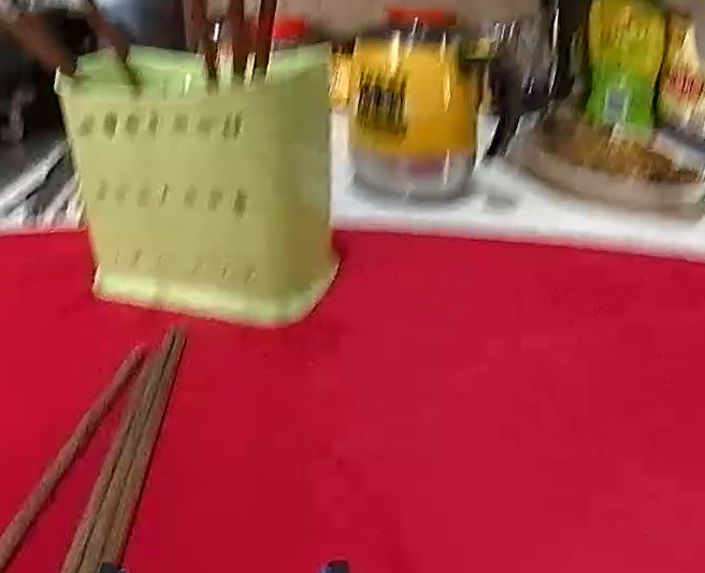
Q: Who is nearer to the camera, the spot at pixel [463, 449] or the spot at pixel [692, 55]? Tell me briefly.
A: The spot at pixel [463, 449], it seems.
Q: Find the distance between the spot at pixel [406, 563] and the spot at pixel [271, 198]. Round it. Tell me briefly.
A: Close to 7 inches.
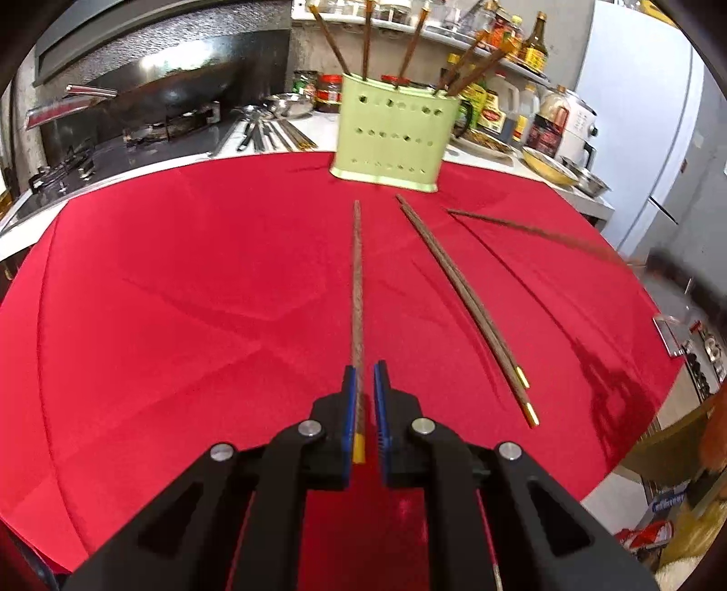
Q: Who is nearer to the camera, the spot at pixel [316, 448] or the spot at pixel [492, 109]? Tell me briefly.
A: The spot at pixel [316, 448], it seems.
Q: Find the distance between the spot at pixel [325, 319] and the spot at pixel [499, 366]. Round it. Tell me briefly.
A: Close to 5 inches.
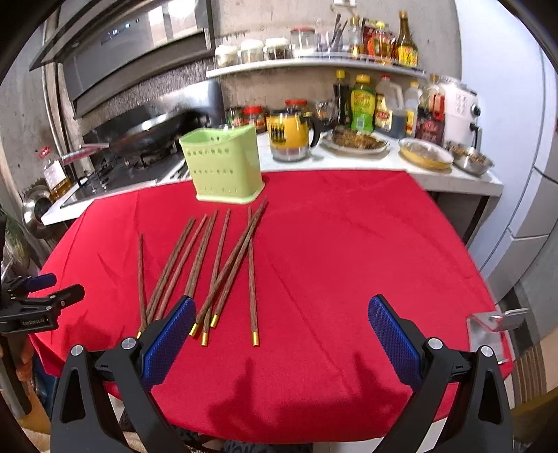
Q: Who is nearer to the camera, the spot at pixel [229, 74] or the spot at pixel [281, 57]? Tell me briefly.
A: The spot at pixel [281, 57], it seems.
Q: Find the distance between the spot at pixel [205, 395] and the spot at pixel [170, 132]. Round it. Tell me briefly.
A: Close to 30 inches.
